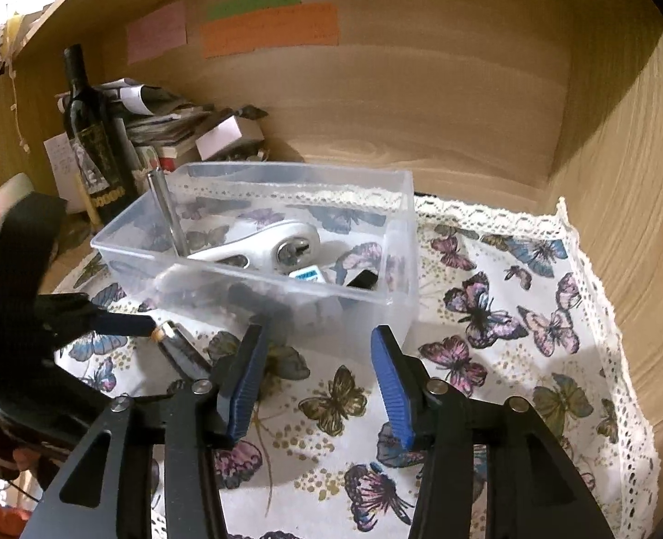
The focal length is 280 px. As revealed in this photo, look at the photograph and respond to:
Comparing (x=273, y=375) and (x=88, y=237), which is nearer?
(x=273, y=375)

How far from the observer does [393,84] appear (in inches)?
11.89

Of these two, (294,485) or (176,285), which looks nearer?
(294,485)

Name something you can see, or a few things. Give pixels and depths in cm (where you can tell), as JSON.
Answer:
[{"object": "clear plastic bin", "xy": [384, 254]}, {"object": "dark wine bottle", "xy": [95, 144], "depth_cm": 24.1}, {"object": "metal rod", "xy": [166, 210], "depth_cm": 21.9}]

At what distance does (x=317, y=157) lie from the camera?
0.40m

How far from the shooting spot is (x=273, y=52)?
297 millimetres

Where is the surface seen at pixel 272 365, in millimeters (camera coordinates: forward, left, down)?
(189, 41, 68)

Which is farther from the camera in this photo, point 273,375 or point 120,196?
point 120,196

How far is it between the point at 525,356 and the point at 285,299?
0.635 feet

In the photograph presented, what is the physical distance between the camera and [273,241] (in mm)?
231

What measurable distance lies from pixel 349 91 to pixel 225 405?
1.231 ft

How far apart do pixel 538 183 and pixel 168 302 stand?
0.48 meters

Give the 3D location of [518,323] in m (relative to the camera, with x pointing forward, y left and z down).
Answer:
(0.207, -0.165, 0.048)

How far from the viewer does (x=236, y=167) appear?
0.923ft

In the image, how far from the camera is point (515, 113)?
0.27m

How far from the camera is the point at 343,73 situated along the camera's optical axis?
0.30 m

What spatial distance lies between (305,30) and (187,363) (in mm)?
395

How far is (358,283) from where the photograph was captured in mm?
237
